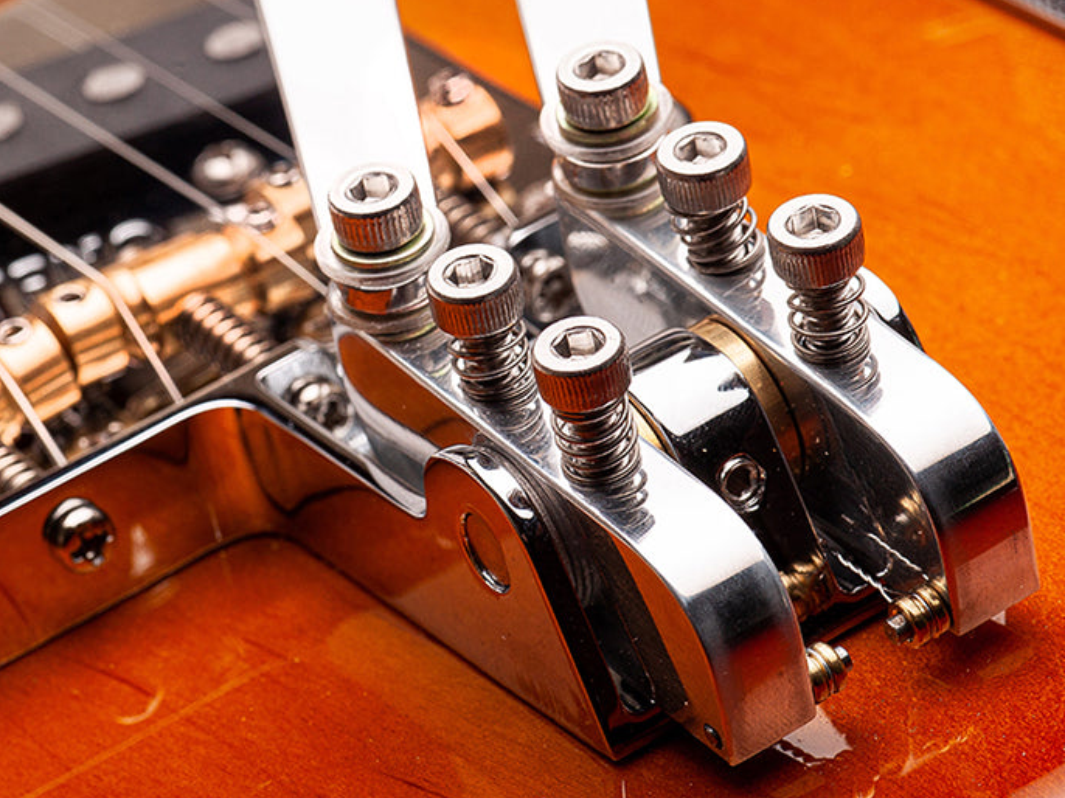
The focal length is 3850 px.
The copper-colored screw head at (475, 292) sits 28 centimetres from the camera.
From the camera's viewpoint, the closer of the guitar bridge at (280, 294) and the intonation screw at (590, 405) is the intonation screw.
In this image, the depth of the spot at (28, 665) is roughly 30 centimetres.
